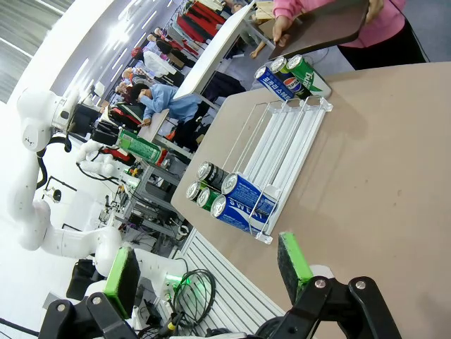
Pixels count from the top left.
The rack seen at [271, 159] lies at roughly 70 centimetres from the camera.
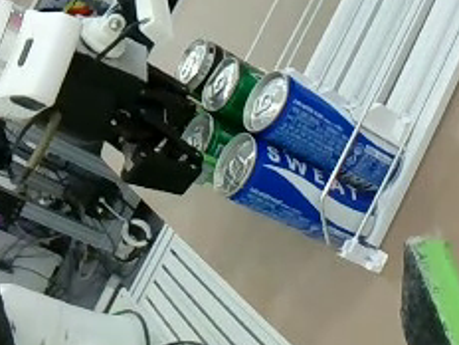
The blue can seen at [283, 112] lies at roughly 53 centimetres from the camera.
